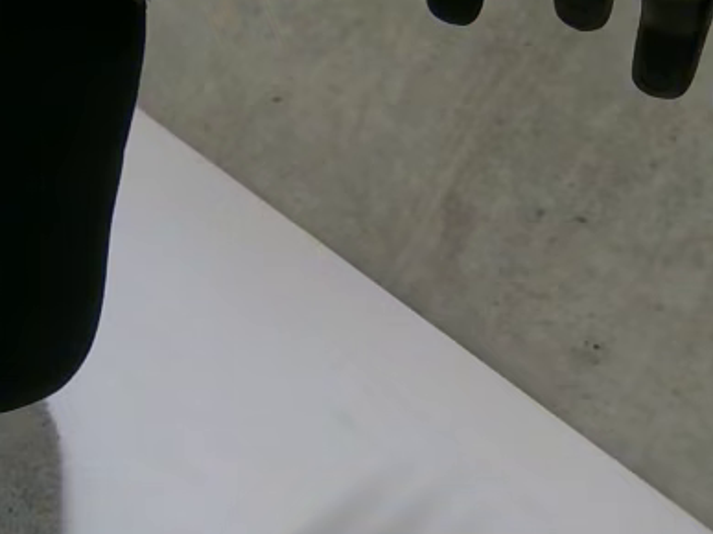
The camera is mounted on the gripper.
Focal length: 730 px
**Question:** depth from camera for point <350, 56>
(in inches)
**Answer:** Point <350, 56> has a depth from the camera of 29.5 in.

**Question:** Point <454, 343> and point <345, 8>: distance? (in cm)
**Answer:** Straight-line distance, point <454, 343> to point <345, 8>: 35.4 cm.

